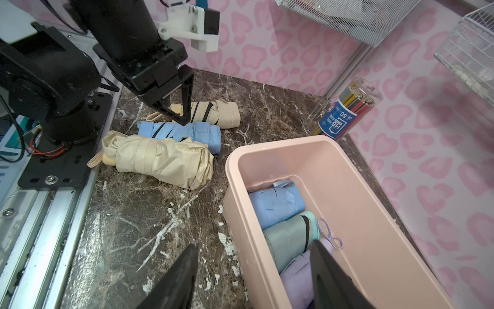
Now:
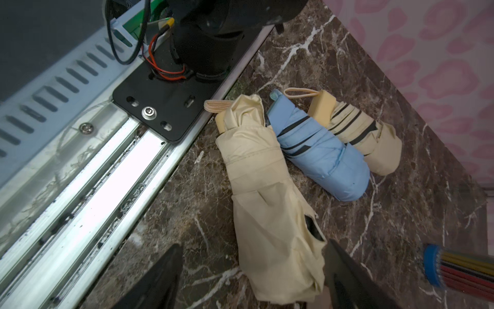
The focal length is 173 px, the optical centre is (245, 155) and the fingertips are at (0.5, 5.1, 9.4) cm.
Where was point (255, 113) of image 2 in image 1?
[118, 137]
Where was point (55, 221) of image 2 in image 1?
[13, 276]
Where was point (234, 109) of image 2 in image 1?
[107, 145]
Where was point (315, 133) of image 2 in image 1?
[172, 128]
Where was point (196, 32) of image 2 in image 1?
[57, 120]
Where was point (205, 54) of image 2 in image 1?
[70, 128]
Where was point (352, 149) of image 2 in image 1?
[202, 123]
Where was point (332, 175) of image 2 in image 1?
[195, 140]
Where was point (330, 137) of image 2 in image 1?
[183, 126]
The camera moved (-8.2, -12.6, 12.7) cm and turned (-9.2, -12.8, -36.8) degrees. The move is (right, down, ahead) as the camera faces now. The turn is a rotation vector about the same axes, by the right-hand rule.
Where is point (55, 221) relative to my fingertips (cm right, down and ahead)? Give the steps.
In image 1: (13, 276)
Lens distortion: small
With the camera's turn undone = (13, 276) rotated by (9.2, 12.8, 36.8) degrees = (90, 110)
Parallax in y = 110 - 221 = -111 px
Pixels from centre = 110 - 155 = -45 px
Depth = (focal length × move down - pixels from centre × move ahead) / parallax = (173 × (-12.6) - (-45) × 12.7) / (-111) = (-2179.8 - (-571.5)) / (-111) = -1608.3 / (-111) = 14.5 cm
Right of the camera ≈ -16.0 cm
Down from the camera ≈ 5.2 cm
Offset = (right, down, depth) - fingertips = (-16.0, 5.2, 14.5) - (0.5, 5.1, 9.4) = (-16.5, 0.1, 5.1) cm
Would the fingertips close on that exact spot? no
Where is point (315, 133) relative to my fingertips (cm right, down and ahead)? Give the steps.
In image 1: (172, 128)
Lens distortion: small
With the camera's turn undone = (172, 128) rotated by (9.2, 12.8, 36.8) degrees = (248, 75)
Parallax in x = 248 - 315 = -67 px
Pixels from centre = 248 - 245 = 3 px
Depth = (focal length × move right - pixels from centre × move ahead) / parallax = (173 × (-8.2) - 3 × 12.7) / (-67) = (-1418.6 - 38.1) / (-67) = -1456.7 / (-67) = 21.7 cm
Right of the camera ≈ 8.8 cm
Down from the camera ≈ -2.6 cm
Offset = (right, down, depth) - fingertips = (8.8, -2.6, 21.7) - (0.5, 5.1, 9.4) = (8.3, -7.7, 12.3) cm
Would the fingertips close on that exact spot? no
